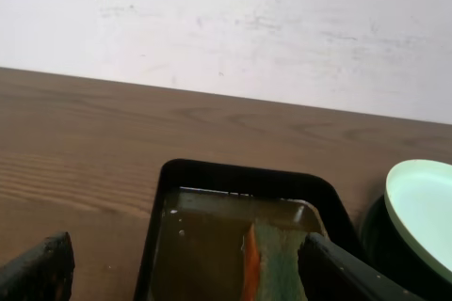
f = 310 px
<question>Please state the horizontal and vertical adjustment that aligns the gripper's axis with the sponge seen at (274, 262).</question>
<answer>right by 7.2 cm, down by 12.8 cm</answer>
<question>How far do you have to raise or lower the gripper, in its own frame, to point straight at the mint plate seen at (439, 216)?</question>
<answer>down by 15.2 cm</answer>
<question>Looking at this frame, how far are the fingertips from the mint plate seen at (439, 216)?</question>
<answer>37.3 cm</answer>
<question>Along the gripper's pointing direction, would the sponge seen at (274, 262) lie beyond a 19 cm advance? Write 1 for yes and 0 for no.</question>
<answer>0</answer>
